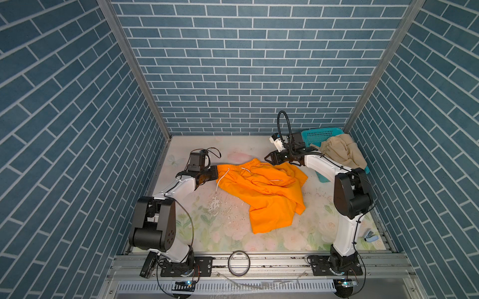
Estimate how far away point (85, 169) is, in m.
0.637
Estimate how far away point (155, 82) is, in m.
0.997
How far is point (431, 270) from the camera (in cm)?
67.4
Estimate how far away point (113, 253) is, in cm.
77.0
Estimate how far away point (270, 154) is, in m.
0.887
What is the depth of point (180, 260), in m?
0.618
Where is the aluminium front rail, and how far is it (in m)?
(261, 277), 0.734 m
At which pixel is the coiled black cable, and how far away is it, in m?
(245, 271), 0.733 m
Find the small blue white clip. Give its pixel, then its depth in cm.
(370, 237), 80.9 cm
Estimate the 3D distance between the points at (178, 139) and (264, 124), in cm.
58.6
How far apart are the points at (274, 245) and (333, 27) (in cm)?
98.5
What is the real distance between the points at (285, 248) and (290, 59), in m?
0.878
